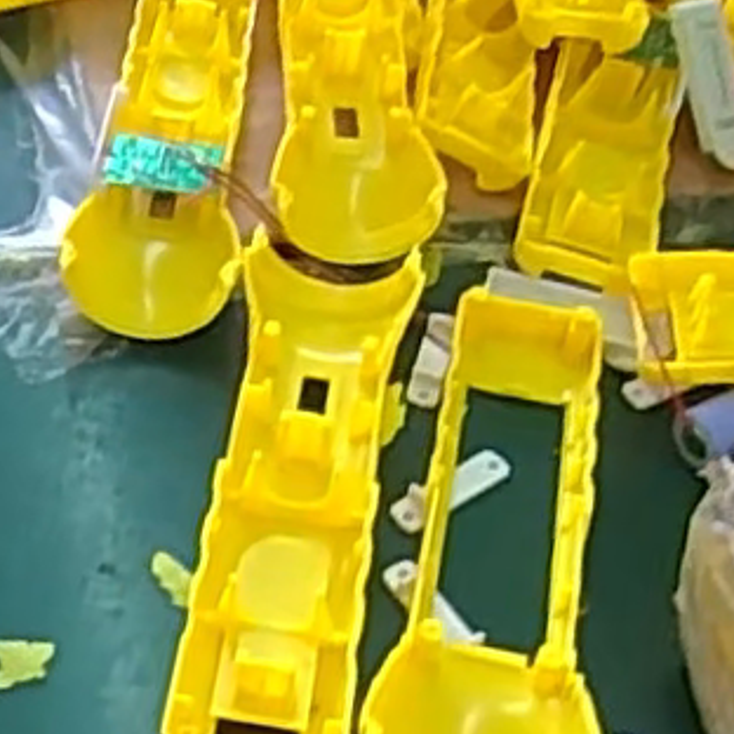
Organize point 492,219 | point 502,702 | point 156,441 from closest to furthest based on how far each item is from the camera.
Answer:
1. point 502,702
2. point 156,441
3. point 492,219

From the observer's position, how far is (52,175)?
488mm

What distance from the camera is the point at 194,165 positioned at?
451 millimetres

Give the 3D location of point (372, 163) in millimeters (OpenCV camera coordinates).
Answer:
(2, -67, 483)

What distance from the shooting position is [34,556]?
387 mm

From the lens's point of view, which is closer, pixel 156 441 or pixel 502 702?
pixel 502 702

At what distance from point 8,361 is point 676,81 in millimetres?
245

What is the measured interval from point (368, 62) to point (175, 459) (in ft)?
0.51

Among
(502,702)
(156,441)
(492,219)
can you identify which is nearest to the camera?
(502,702)

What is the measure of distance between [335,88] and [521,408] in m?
0.13

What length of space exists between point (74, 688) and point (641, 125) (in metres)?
0.27

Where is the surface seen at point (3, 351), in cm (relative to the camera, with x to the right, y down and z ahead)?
(-10.9, -0.4, 43.4)

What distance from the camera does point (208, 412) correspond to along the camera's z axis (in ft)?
1.40

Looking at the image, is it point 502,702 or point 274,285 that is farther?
point 274,285

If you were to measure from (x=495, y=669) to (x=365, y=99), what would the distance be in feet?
0.66

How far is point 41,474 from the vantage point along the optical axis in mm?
405

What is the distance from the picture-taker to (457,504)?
41.4cm

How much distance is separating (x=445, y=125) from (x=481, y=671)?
0.19 meters

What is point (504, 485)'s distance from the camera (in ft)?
1.38

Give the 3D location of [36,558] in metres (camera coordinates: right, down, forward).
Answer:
(-0.087, 0.051, 0.387)

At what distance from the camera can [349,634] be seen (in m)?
0.37

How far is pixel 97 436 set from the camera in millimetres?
417
